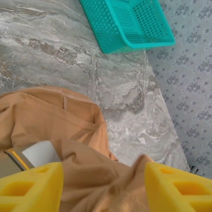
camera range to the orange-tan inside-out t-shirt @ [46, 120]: 33.1 cm.
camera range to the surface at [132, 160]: 46.9 cm.
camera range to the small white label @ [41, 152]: 26.2 cm.
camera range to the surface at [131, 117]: 52.1 cm.
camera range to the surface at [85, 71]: 44.6 cm.
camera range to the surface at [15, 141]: 26.9 cm.
